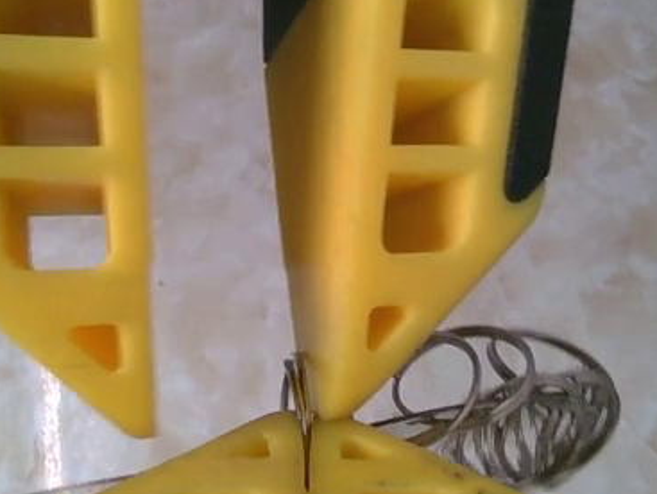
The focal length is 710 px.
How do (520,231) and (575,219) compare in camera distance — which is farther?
(575,219)

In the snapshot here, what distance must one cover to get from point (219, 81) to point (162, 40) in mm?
64

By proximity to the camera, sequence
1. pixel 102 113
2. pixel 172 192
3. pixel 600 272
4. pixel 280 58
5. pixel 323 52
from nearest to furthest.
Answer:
pixel 102 113, pixel 323 52, pixel 280 58, pixel 600 272, pixel 172 192

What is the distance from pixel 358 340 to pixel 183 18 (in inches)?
20.12

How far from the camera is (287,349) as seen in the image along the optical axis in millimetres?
449

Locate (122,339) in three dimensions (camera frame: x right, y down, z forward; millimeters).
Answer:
(-23, 10, 78)

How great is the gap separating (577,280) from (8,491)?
0.373 metres

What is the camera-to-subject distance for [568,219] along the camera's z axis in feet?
1.526

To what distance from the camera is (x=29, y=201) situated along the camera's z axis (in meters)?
0.079

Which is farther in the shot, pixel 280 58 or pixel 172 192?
pixel 172 192

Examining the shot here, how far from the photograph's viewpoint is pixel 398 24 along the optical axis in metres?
0.077

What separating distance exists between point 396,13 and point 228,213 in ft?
1.358

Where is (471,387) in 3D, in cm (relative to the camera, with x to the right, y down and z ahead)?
(8.4, 8.2, 42.5)

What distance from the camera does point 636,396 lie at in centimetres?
42.5

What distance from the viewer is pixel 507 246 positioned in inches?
3.52

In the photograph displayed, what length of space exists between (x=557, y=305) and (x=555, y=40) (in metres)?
0.386

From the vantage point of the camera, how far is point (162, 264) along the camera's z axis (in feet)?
1.556

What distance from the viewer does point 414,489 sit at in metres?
0.073

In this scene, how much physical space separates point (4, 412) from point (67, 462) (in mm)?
55

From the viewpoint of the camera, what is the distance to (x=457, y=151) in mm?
83

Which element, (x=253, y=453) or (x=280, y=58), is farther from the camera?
(x=280, y=58)

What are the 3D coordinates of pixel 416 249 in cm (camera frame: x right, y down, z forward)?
(1.2, 0.0, 9.6)

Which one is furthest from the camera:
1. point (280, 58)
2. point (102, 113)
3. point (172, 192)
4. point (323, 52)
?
point (172, 192)
